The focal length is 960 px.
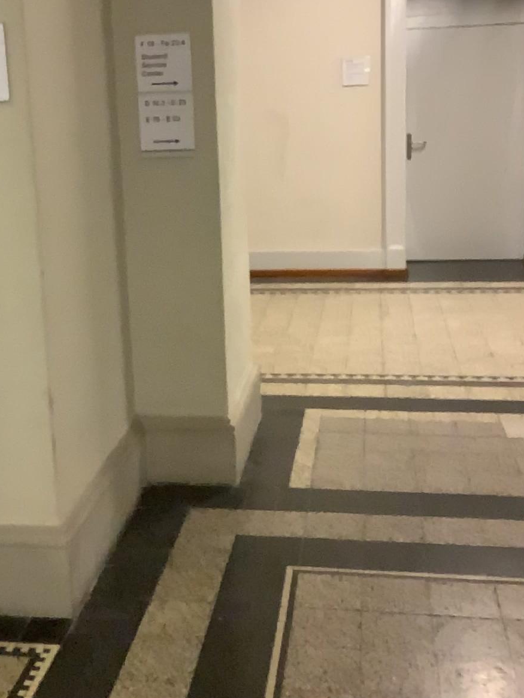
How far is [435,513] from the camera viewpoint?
3.55 m

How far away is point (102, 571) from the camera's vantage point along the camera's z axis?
3.16 m

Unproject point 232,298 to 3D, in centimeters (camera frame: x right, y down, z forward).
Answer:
(-12, -20, 380)

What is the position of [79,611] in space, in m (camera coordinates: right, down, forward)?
(-0.55, 0.79, 2.95)

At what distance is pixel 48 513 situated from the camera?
290 centimetres

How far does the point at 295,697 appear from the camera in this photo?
2.55 meters

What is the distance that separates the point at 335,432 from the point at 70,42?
2.12 m

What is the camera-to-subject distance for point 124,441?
3.54 m

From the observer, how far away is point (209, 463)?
12.5 ft

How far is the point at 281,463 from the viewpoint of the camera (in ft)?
13.1

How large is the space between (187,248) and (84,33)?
907mm

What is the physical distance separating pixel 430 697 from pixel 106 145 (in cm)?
205

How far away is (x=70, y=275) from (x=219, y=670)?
123cm

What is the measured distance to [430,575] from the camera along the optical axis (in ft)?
10.2

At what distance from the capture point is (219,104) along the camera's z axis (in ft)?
12.1

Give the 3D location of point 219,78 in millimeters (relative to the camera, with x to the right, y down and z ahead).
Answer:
(-166, -1059, 3684)

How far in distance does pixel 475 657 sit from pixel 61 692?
3.62ft
